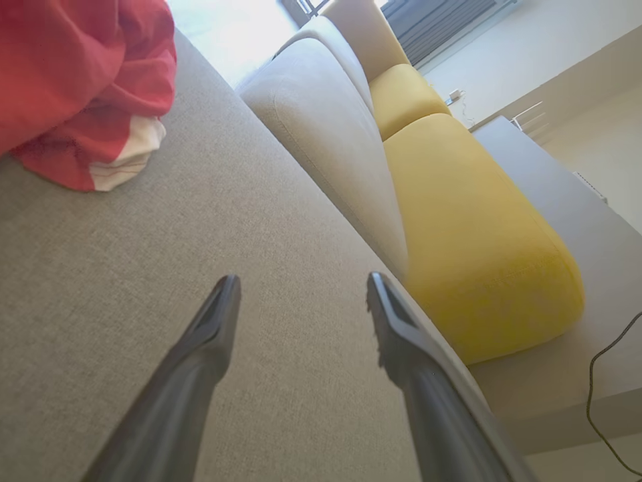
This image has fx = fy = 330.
[request] Work out how far the surface at (x=598, y=128) is from the surface at (x=126, y=270). Report lengths in centimeters. Number only.
[reply] 218.6
[request] Based on this photo, what's the distance between the surface at (x=328, y=314) and the surface at (x=292, y=258)? Report lengths in centimeters. Number only.
[reply] 6.2
[request] Of the surface at (x=126, y=270) and the surface at (x=292, y=258), which has the smaller depth?
[reply] surface at (x=126, y=270)
[request] closer to camera: the surface at (x=328, y=314) or the surface at (x=335, y=104)?
[reply] surface at (x=328, y=314)
[request] So how much further back is the surface at (x=598, y=128) than the surface at (x=83, y=61), then? Report lengths in centimeters. Number only.
[reply] 153.2
[request] Let me know the depth of the surface at (x=583, y=329). Report lengths in centimeters. Number only.
[reply] 85.4
[request] Distance between the surface at (x=83, y=61) and the surface at (x=583, y=329) please
Report lengths in centimeters. Number only.
[reply] 110.8
